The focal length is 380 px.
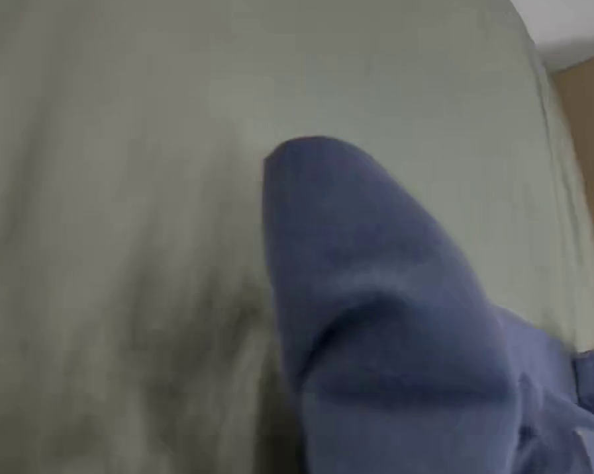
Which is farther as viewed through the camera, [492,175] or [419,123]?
[492,175]

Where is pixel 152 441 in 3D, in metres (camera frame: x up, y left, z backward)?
(-0.038, 0.031, -0.065)

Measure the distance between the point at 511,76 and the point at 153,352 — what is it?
0.44m

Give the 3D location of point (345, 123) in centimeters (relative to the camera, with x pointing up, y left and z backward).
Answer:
(4.1, -1.5, -13.1)

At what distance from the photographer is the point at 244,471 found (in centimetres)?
7.4

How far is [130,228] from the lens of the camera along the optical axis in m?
0.08

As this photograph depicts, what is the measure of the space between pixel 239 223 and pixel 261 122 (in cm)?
3.2

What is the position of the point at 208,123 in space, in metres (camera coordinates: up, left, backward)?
(0.029, 0.024, -0.095)

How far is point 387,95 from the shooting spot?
0.15 meters

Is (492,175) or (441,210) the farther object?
(492,175)

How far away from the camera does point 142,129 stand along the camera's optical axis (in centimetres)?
8.4

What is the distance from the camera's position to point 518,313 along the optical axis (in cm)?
19.3

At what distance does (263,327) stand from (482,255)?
0.447ft

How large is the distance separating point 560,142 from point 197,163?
2.040ft

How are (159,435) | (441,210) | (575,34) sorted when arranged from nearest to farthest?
(159,435), (441,210), (575,34)

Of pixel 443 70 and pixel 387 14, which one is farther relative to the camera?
pixel 443 70

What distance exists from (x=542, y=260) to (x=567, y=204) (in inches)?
8.44

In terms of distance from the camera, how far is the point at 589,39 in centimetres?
76.2

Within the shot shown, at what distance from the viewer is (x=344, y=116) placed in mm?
132

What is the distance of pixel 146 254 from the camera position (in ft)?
0.26

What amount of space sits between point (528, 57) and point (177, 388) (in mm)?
707

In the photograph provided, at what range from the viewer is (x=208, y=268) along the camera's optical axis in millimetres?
86

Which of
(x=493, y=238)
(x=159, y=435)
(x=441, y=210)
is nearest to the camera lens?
(x=159, y=435)
